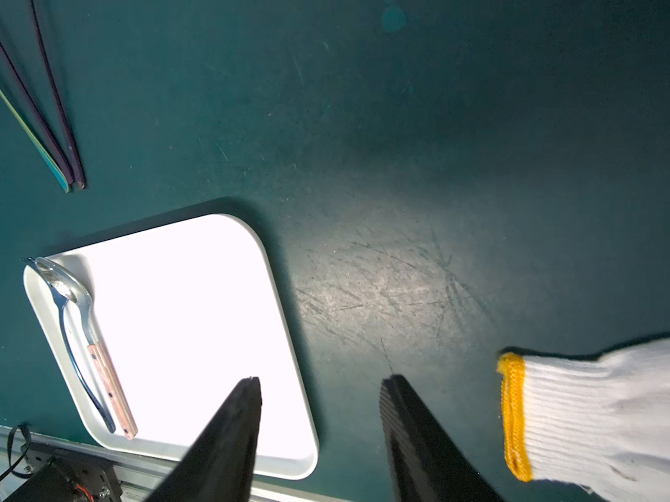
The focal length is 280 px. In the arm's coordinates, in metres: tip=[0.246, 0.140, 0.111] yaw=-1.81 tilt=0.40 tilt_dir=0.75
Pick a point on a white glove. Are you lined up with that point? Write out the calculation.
White glove: at (609, 424)
Spot straight below the gripper: (372, 287)
Error right in the picture ≈ 0.136 m
Error up in the picture ≈ -0.056 m
Picture right, in the arm's axes = (cos(yaw), sin(yaw)) = (cos(-1.81), sin(-1.81)) = (-0.237, -0.972)
Picture up, in the arm's axes = (-sin(yaw), cos(yaw)) = (0.972, -0.237)
Move = error right × picture right + error up × picture up = 0.136 × (-0.237, -0.972) + (-0.056) × (0.972, -0.237) = (-0.087, -0.119) m
Goal = tip + move = (0.246, 0.140) + (-0.087, -0.119) = (0.159, 0.021) m
Distance to move = √((-0.087)² + (-0.119)²) = 0.147 m
Lined up (within 0.02 m)? 0.147 ≥ 0.02, so no
